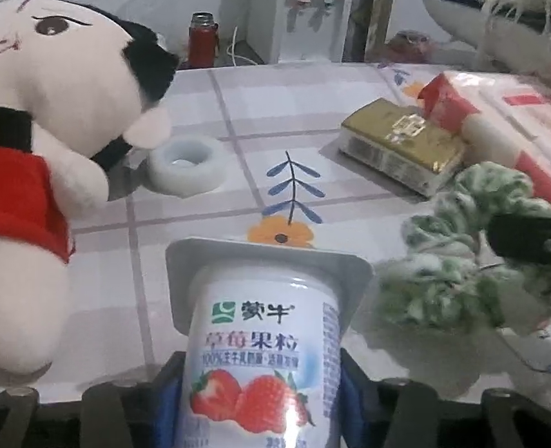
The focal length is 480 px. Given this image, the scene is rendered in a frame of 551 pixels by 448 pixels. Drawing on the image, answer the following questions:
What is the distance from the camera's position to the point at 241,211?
0.835ft

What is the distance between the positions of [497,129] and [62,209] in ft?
0.850

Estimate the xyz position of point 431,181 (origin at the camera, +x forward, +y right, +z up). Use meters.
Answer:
(0.276, 0.096, 0.027)

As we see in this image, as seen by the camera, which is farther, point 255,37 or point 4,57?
point 255,37

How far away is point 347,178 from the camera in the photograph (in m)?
0.289

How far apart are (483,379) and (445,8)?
0.438 metres

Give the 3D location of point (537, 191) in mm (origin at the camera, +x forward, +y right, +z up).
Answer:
(241, 153, 20)

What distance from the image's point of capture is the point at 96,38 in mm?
214

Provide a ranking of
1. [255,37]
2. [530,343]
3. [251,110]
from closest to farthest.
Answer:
[530,343]
[251,110]
[255,37]

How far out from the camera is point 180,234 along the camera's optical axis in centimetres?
23.6

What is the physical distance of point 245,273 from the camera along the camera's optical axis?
0.127m

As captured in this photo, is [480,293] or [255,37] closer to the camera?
[480,293]

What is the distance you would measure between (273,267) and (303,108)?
24.3cm

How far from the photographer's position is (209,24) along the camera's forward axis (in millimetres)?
1419

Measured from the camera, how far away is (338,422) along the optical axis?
0.108 meters

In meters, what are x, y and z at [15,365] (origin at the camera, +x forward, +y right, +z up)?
(0.153, -0.099, -0.054)

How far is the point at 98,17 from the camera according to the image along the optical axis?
23.0 centimetres

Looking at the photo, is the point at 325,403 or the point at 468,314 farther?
the point at 468,314

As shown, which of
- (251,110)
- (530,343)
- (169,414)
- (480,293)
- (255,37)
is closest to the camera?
(169,414)

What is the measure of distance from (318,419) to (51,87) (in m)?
0.179

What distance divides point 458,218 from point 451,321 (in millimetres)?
47

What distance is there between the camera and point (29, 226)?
0.534ft

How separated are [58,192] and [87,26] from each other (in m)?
0.099
